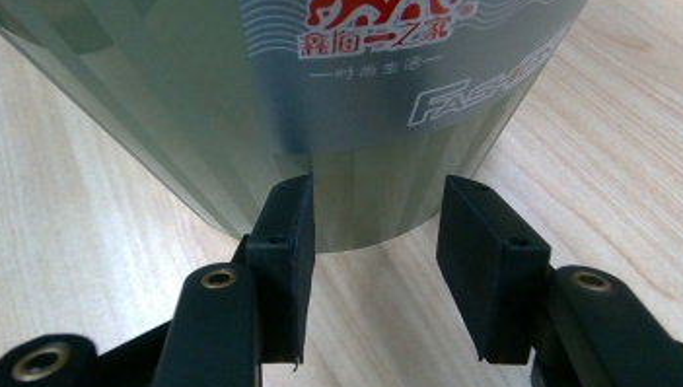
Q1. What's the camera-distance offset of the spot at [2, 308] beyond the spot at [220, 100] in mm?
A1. That's about 73 mm.

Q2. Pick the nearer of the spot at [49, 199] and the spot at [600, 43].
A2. Going with the spot at [49, 199].

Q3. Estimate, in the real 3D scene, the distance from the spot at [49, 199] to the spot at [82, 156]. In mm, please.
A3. That's roughly 25 mm.

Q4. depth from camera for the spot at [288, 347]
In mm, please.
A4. Approximately 76 mm.

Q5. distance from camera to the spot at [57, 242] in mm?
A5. Its depth is about 178 mm.

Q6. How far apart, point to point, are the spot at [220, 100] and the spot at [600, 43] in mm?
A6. That's roughly 211 mm.

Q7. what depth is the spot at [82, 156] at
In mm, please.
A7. It's roughly 199 mm from the lens.

